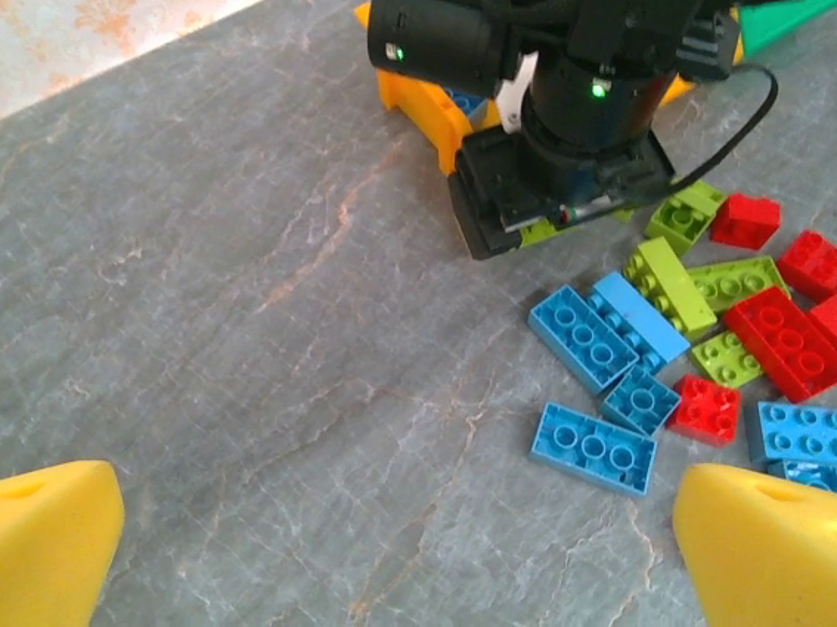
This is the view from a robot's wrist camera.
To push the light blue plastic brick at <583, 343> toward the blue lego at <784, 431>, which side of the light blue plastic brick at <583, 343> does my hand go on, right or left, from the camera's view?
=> Left
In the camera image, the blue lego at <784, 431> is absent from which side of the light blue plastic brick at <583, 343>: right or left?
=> Left
